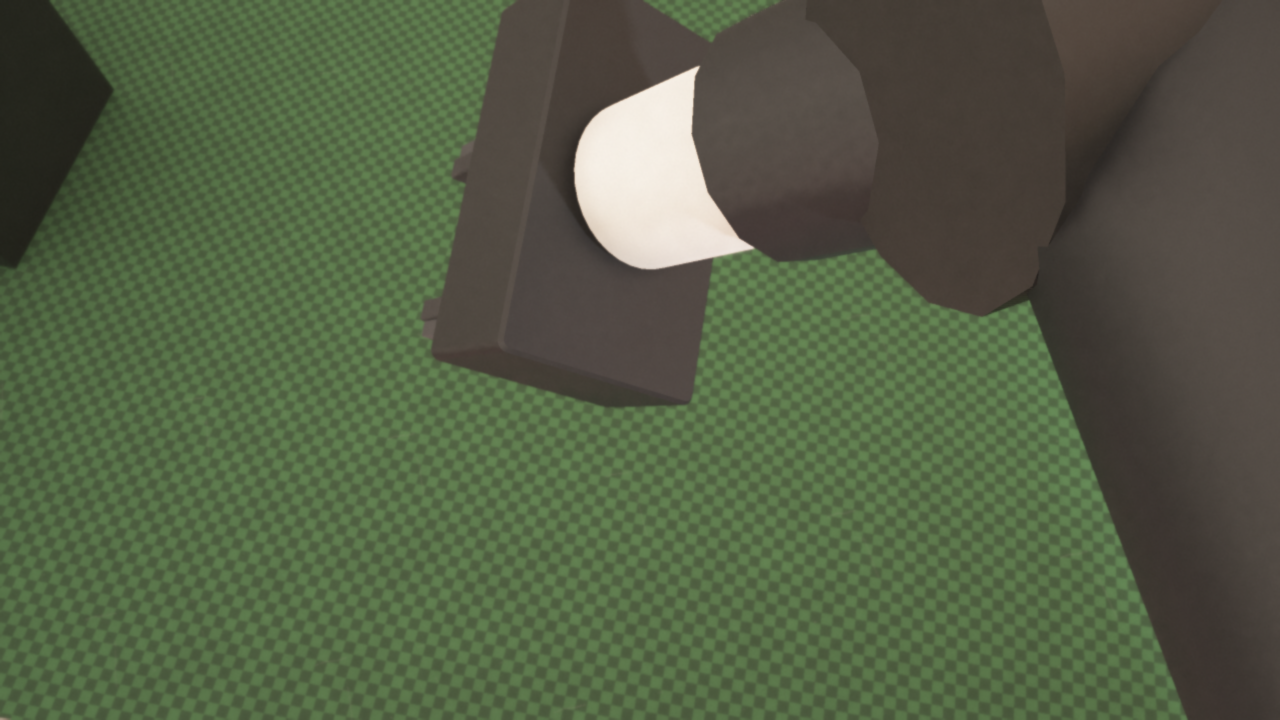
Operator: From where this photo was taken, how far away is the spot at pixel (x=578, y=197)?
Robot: 22 cm
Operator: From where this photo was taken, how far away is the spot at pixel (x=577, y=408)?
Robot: 144 cm
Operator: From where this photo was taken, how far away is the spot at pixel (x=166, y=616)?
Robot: 130 cm
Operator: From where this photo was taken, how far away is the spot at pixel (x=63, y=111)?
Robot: 159 cm
